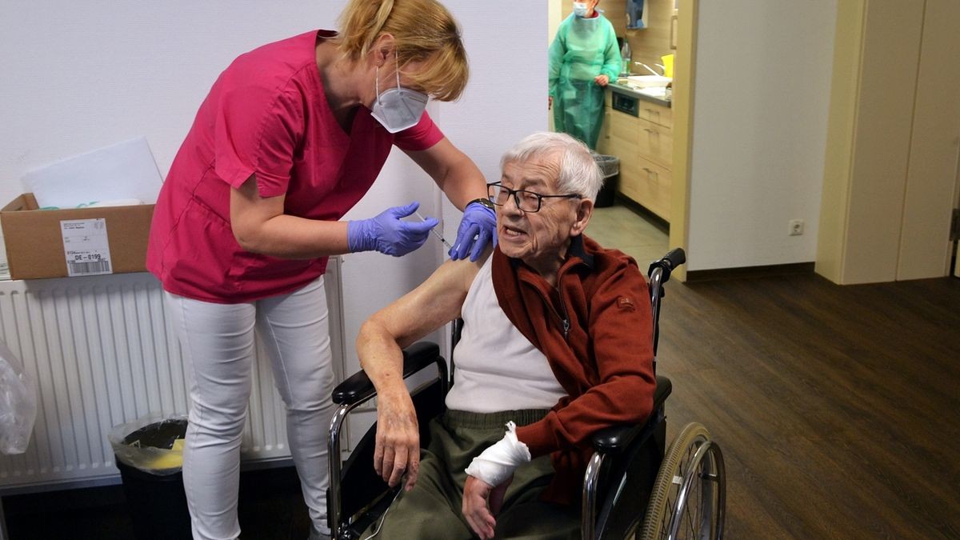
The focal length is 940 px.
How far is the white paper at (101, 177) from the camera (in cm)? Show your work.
Edge pixels: (36, 201), (157, 165)
Actual size ≈ 30.0 cm
Size in the image = √((157 - 36)² + (201 - 165)²) = 126 px
Depth = focal length × actual size / size in the image = 940 × 30.0 / 126 = 223.8 cm
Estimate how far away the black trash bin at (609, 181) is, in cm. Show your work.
Edge pixels: (606, 154), (607, 207)
Actual size ≈ 31.6 cm
Size in the image = √((607 - 606)² + (207 - 154)²) = 53 px
Depth = focal length × actual size / size in the image = 940 × 31.6 / 53 = 560.5 cm
